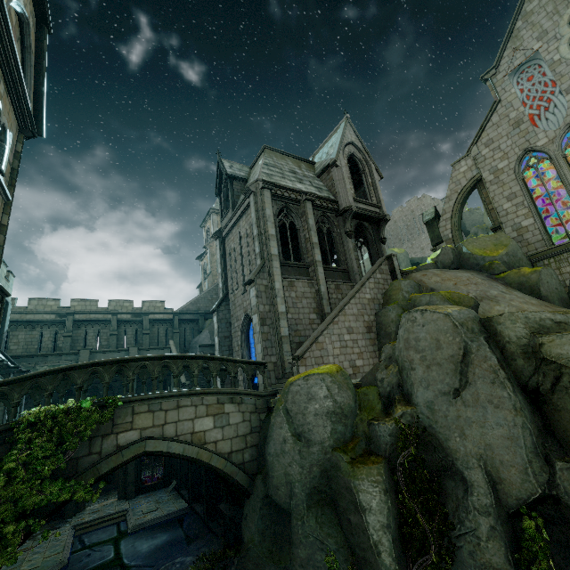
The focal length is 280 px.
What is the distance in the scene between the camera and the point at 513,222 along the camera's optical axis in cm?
1959

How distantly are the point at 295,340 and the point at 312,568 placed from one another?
940 cm

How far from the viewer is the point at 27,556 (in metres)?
14.5

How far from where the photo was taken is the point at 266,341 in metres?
15.0

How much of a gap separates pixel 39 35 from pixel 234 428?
63.3 feet

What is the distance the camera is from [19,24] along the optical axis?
11.9 metres

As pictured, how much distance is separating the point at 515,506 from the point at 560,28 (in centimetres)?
2702

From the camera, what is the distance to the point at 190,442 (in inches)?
360

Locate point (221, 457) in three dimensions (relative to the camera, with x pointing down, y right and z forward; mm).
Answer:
(5664, -2093, 9367)

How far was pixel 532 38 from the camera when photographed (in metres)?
19.2

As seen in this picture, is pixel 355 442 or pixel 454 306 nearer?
pixel 355 442

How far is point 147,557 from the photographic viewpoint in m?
13.5

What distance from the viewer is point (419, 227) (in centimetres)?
5134

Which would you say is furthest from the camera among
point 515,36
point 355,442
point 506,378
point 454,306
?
point 515,36

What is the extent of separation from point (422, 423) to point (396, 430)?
0.74m

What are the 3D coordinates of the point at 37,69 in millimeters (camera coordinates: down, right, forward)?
(-9958, -11443, 13195)

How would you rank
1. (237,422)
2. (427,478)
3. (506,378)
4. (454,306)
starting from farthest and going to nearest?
(237,422)
(454,306)
(427,478)
(506,378)

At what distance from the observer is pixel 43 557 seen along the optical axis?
14109 mm

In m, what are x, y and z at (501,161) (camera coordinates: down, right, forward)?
(-8.82, 15.50, 20.38)

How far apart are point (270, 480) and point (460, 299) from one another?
11855 mm

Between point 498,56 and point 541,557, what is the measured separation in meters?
28.6

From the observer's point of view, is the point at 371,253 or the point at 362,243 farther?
the point at 362,243

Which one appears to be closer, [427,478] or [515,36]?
[427,478]
